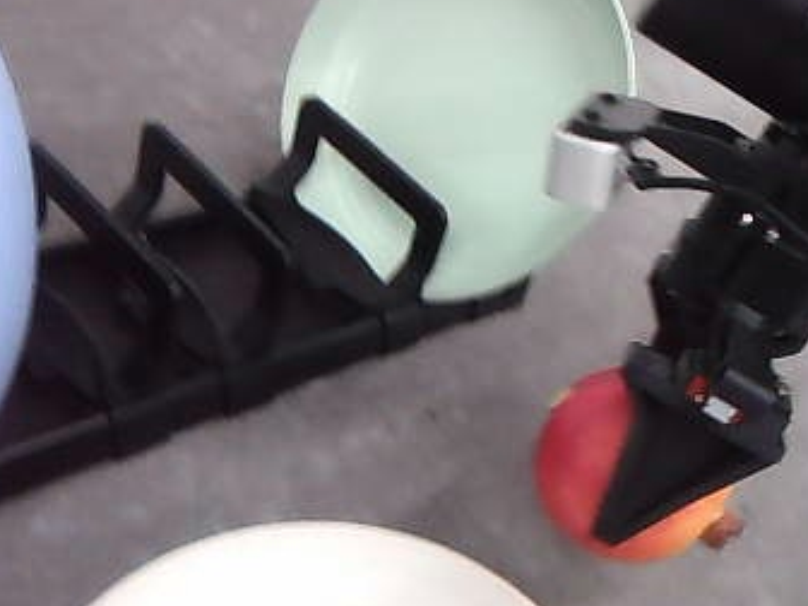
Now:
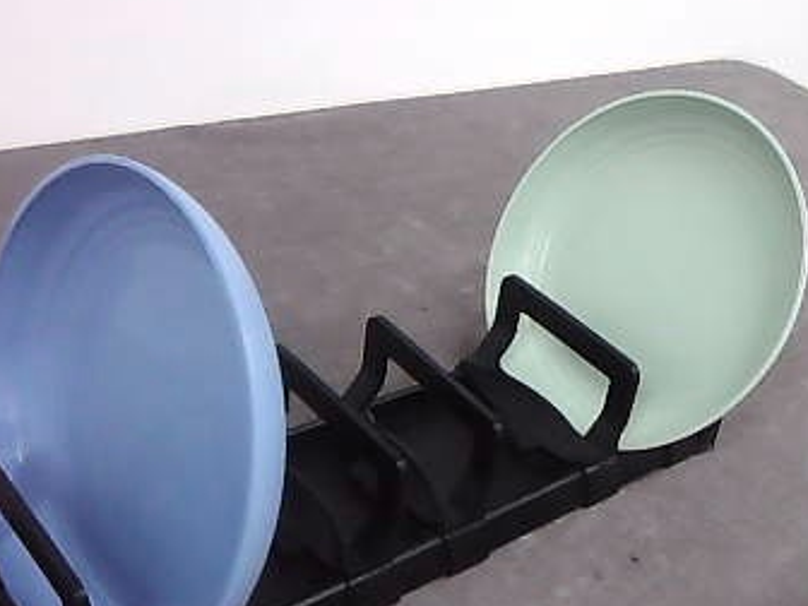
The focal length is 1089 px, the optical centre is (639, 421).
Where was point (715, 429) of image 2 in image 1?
[524, 287]
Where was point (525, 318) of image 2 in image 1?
[325, 146]
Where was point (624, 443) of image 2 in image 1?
[427, 291]
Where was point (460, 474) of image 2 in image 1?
[245, 311]
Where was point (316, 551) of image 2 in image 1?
[72, 379]
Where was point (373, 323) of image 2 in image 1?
[150, 132]
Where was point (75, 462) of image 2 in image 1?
out of view
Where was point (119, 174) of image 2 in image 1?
out of view
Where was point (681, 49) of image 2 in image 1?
out of view
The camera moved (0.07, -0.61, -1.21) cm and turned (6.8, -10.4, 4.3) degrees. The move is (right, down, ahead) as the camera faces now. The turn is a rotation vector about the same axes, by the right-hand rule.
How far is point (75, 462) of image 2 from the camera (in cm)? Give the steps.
Same point in image 1: out of view, so can't triangulate
Estimated depth ≈ 46.2 cm
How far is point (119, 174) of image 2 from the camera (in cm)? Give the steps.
Same point in image 1: out of view, so can't triangulate
Estimated depth ≈ 40.4 cm
